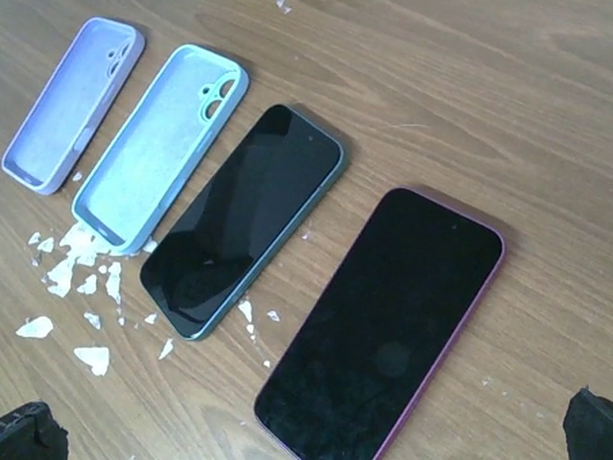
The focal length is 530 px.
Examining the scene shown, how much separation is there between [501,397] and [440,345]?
3.5 centimetres

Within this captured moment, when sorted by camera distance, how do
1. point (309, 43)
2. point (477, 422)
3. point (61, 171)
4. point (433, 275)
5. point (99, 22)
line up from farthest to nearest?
1. point (99, 22)
2. point (61, 171)
3. point (309, 43)
4. point (433, 275)
5. point (477, 422)

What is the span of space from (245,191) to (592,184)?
7.41 inches

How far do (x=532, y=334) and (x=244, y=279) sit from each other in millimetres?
155

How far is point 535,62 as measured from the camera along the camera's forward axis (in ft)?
0.916

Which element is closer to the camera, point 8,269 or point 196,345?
point 196,345

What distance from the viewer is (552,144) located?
261mm

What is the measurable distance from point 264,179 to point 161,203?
3.08 inches

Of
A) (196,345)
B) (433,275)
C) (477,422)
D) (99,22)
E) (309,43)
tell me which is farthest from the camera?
(99,22)

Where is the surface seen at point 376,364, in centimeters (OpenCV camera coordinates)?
(3.4, 6.5, 25.5)

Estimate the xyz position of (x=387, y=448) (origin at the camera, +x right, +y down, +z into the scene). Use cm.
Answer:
(3.8, 10.4, 24.6)

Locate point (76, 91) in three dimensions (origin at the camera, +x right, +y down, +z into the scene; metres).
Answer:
(-0.190, -0.114, 0.441)

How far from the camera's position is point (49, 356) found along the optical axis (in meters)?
0.364

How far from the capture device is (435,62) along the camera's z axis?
1.005 feet

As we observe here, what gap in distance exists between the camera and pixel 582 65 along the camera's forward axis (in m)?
0.268

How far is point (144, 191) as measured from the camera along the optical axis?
369mm

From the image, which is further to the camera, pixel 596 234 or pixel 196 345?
pixel 196 345

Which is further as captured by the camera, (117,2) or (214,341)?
(117,2)

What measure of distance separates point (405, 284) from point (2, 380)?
303 millimetres

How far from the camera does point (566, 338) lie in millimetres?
230

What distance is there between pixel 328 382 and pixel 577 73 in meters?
0.200

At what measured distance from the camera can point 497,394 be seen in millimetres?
235

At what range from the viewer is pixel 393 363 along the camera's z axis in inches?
9.90
